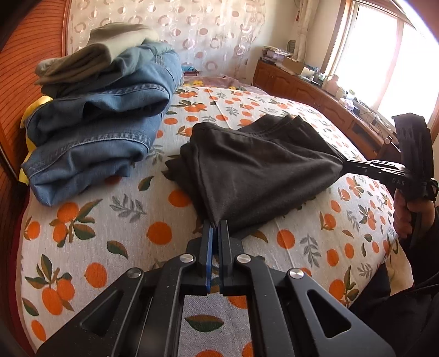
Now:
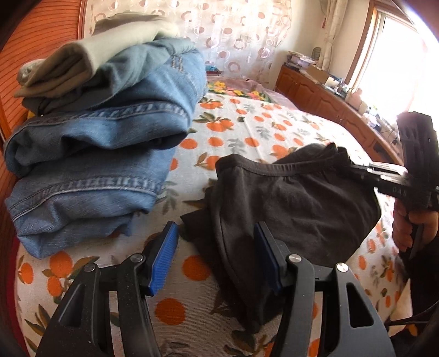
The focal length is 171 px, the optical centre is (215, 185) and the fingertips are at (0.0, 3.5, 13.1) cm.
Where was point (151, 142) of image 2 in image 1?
[144, 111]
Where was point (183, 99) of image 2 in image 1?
[164, 83]
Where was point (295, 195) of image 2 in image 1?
[260, 152]
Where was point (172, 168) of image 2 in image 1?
[158, 136]
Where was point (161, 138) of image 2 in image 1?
[151, 106]
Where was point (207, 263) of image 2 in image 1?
[187, 194]
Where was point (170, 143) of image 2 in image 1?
[157, 110]
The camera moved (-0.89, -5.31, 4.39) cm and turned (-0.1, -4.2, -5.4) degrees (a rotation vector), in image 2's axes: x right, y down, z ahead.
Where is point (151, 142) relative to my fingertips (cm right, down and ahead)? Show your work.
Same point in image 1: (144, 111)
Lens distortion: too large to triangulate
Depth ~ 11.6 cm
Right of the camera ~ -4.8 cm
Down from the camera ~ -3.2 cm
From the fingertips = (right, down, depth) - fingertips = (-4.8, -3.2, 11.6) - (0.0, 3.5, 13.1) = (-4.8, -6.7, -1.5) cm
Between the fingers? no
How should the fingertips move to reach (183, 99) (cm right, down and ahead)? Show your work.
Same point in image 1: (164, 83)
Lens distortion: too large to triangulate
Depth ~ 12.6 cm
Right of the camera ~ -2.7 cm
Down from the camera ~ -7.1 cm
From the fingertips = (right, down, depth) - fingertips = (-2.7, -7.1, 12.6) - (0.0, 3.5, 13.1) = (-2.7, -10.6, -0.5) cm
Between the fingers? no
